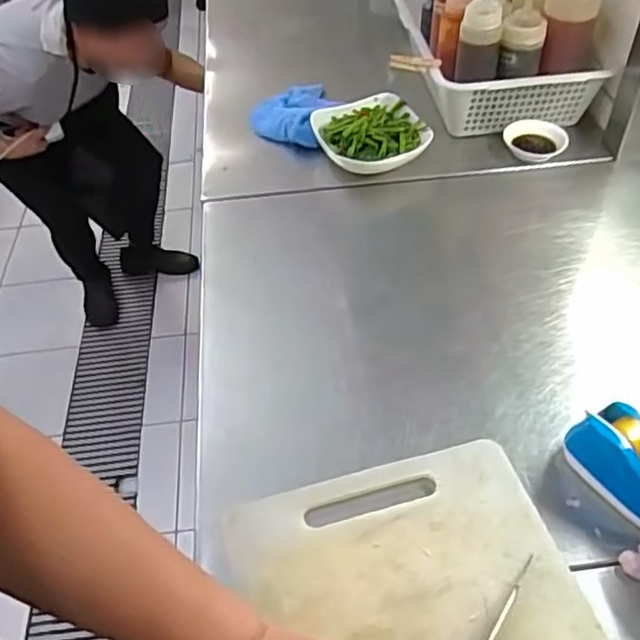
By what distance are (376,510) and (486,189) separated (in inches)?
20.25

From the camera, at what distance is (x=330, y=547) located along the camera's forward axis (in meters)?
0.547

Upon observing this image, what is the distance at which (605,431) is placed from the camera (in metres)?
0.560

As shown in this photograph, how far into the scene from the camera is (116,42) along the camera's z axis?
1.272 metres

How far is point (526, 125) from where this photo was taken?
3.084 feet

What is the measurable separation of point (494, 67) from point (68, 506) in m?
0.797

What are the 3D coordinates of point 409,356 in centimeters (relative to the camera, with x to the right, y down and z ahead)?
(9.7, 4.0, 71.2)

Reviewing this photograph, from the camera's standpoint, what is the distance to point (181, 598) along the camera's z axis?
1.388 ft

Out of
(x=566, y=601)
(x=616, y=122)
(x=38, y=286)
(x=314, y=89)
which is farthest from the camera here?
(x=38, y=286)

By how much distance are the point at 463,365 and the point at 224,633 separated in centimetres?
37.4

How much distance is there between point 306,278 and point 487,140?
0.375 m

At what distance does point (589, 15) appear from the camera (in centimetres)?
85.5

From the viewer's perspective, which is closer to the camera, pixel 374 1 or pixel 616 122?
pixel 616 122

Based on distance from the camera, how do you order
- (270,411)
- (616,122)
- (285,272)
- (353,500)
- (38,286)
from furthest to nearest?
(38,286) → (616,122) → (285,272) → (270,411) → (353,500)

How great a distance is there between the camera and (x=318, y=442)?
2.131ft

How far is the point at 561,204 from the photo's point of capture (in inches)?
33.92

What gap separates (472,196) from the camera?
35.45 inches

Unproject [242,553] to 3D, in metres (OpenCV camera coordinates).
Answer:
(-0.065, 0.193, 0.547)

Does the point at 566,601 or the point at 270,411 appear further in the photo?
the point at 270,411

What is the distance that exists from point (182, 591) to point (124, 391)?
5.001 feet

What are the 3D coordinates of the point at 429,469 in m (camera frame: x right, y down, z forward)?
(0.099, 0.135, 0.594)

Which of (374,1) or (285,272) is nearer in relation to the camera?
(285,272)

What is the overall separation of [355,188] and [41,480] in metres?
0.633
